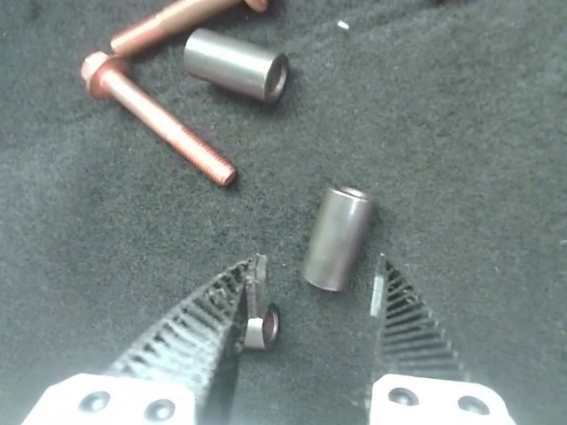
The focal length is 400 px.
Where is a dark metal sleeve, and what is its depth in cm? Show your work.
Location: (241, 66)
Edges: (185, 48), (285, 82)
Size in pixels = √((285 - 185)² + (82 - 48)²) = 106 px
Real size ≈ 4.0 cm
Distance = focal length × real size / size in pixels = 400 × 4.0 / 106 = 15.1 cm
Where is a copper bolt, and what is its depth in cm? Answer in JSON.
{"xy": [103, 71], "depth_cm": 17.6}
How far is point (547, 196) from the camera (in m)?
0.13
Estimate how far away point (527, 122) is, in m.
0.13
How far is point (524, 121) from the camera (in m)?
0.13
